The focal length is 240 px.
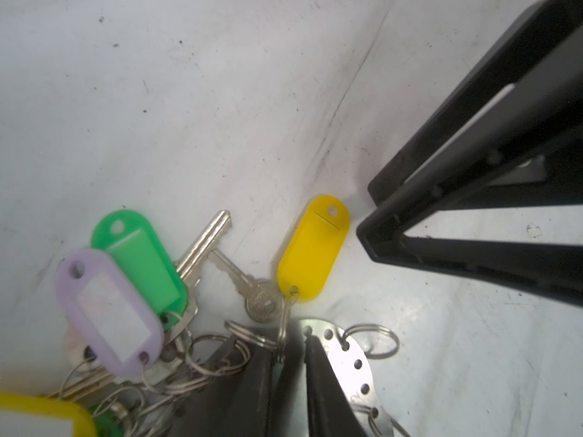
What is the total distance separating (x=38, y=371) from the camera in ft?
0.289

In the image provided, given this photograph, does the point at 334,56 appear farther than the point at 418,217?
Yes

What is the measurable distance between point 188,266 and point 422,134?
10.7 centimetres

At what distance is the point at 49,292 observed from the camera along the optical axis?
9.2 cm

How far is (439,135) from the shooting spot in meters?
0.094

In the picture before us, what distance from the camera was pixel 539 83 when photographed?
0.048 m

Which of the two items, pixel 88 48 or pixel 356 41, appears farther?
pixel 356 41

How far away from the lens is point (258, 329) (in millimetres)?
105

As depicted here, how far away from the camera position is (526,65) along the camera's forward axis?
0.077 m

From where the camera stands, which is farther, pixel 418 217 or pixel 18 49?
pixel 18 49

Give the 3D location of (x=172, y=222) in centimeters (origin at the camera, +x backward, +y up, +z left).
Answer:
(-10.5, -0.1, 5.1)

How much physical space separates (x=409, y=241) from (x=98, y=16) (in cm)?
16.3

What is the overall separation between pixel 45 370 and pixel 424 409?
154 millimetres

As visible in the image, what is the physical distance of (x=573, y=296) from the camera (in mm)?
61

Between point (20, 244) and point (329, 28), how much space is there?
0.172 metres

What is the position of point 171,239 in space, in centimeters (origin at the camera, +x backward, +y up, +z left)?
(-10.3, -0.8, 5.0)

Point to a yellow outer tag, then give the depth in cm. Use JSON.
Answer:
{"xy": [311, 250], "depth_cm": 11.0}

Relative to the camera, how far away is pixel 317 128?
0.125m
